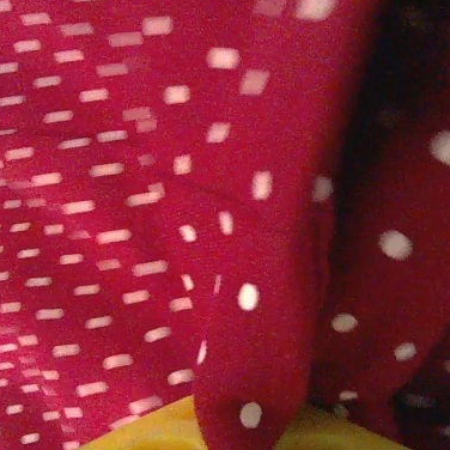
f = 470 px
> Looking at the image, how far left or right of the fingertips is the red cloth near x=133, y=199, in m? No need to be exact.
Left by 0.03 meters.
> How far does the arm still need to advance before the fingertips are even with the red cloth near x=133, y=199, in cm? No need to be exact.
7 centimeters.
